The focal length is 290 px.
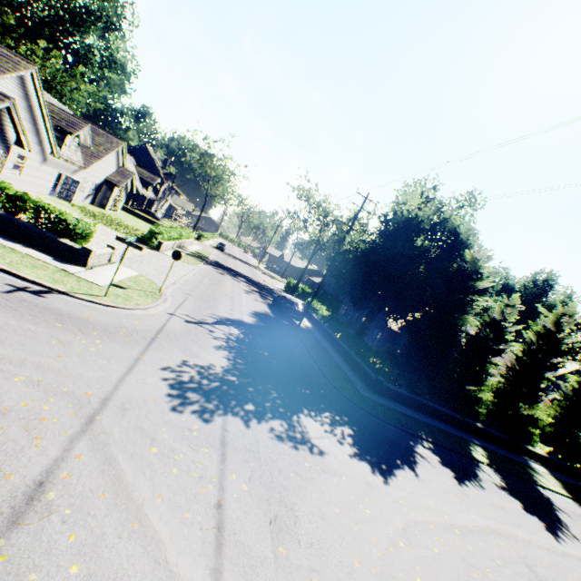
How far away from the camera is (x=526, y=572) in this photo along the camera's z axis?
7.73 m

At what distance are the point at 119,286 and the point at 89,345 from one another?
5.56 m

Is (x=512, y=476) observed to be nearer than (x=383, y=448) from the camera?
No

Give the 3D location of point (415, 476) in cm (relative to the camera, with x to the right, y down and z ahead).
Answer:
(417, 620, 970)

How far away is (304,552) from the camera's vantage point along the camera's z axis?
509cm

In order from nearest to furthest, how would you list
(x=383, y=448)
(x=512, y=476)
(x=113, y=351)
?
(x=113, y=351) → (x=383, y=448) → (x=512, y=476)

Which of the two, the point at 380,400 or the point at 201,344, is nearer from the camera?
the point at 201,344

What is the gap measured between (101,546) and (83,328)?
6.13 m

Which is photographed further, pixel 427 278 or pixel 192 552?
pixel 427 278

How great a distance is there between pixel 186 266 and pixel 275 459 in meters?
20.9

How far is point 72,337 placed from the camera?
7633 millimetres

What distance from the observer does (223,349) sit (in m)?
11.9

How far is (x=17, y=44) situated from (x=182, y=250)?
5079 cm

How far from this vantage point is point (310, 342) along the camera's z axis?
20578mm

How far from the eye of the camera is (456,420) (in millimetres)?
18109

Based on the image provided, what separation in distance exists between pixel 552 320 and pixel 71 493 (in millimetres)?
26679

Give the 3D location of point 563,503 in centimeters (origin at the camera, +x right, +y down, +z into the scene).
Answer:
(1390, 1084, 1480)

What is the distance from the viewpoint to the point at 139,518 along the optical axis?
169 inches

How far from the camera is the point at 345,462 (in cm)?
841

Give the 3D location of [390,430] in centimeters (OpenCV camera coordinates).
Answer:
(431, 602, 1247)

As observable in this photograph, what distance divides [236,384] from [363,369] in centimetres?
1089

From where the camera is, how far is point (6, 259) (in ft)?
32.1

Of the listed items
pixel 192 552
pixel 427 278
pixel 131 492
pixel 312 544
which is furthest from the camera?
pixel 427 278
